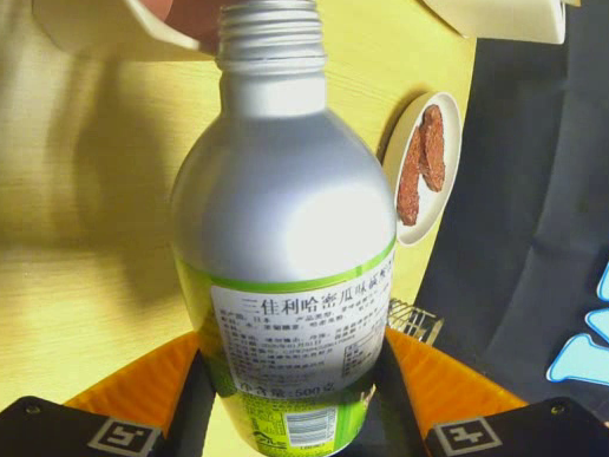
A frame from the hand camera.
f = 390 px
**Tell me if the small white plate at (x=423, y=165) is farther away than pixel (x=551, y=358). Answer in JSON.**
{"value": false}

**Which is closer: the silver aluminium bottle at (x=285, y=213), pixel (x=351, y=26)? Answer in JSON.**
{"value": "silver aluminium bottle at (x=285, y=213)"}

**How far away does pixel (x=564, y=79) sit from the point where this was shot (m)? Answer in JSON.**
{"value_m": 0.523}

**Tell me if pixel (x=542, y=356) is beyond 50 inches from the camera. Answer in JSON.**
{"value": false}

